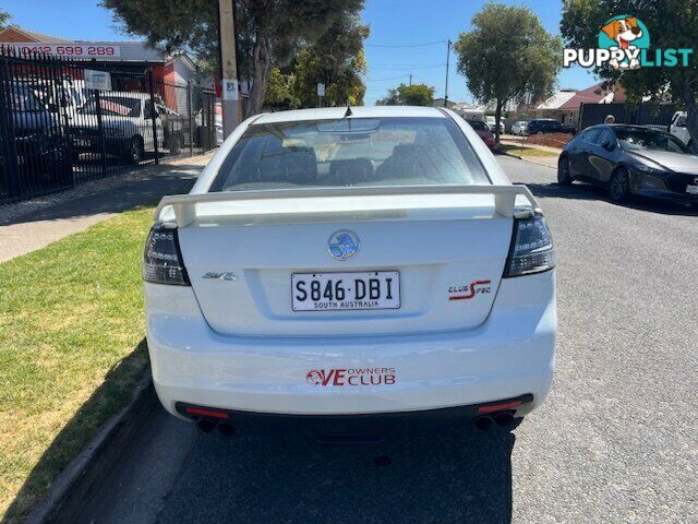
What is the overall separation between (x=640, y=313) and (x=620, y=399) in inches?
70.5

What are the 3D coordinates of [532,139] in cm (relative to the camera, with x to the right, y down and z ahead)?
(1349, -901, 4284)

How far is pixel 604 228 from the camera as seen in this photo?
8961 mm

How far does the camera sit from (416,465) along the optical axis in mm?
2941

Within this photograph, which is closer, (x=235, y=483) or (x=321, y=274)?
(x=321, y=274)

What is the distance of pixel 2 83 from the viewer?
29.5 feet

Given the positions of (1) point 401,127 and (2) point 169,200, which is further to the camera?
(1) point 401,127

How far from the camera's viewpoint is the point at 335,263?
90.4 inches

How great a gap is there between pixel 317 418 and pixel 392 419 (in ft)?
0.99

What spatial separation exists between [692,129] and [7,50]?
15.1 metres

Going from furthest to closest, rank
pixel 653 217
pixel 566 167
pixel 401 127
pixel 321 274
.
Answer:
pixel 566 167 → pixel 653 217 → pixel 401 127 → pixel 321 274

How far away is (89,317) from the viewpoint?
14.6ft

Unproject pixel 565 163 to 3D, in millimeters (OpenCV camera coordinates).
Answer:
(5404, -2464, 14570)

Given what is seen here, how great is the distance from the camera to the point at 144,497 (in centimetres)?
273

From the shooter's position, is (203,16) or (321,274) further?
(203,16)

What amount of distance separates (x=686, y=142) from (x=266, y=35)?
15744 millimetres

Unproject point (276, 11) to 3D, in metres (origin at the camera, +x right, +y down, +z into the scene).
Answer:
(-1.89, -6.53, 15.23)

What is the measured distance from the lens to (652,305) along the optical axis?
17.5 feet

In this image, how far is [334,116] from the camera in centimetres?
364

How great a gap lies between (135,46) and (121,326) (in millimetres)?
36209

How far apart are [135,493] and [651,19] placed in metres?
15.0

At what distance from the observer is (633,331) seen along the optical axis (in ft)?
15.4

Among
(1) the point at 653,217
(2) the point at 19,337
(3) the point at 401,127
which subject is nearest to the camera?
(3) the point at 401,127
